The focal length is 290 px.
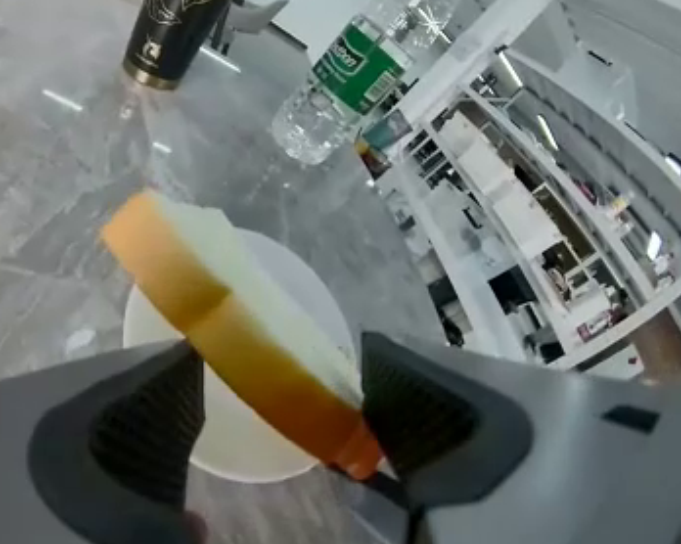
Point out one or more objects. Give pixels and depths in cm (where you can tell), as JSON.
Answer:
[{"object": "clear bottle", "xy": [366, 59]}, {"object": "slice", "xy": [210, 302], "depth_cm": 8.8}]

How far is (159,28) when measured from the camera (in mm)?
163

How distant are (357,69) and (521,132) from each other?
175.4cm

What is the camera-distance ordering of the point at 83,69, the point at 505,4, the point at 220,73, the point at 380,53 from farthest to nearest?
the point at 505,4
the point at 220,73
the point at 380,53
the point at 83,69

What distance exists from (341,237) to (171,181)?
18.1 centimetres

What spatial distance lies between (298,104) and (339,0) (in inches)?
194.46

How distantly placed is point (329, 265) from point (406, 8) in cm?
26.7

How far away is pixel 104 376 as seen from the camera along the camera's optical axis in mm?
70

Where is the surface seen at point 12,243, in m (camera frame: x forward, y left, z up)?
(0.091, 0.154, 0.002)

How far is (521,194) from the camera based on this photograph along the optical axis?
1.479 m

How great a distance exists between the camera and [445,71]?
192.3 cm

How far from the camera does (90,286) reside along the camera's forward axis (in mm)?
117

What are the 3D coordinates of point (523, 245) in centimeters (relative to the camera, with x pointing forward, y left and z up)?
(143.5, -92.9, 9.5)

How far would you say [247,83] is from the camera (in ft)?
1.183

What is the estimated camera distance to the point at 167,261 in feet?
0.269

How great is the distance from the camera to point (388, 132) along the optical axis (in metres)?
2.079

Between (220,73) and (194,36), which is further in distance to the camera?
(220,73)

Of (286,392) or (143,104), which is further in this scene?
(143,104)
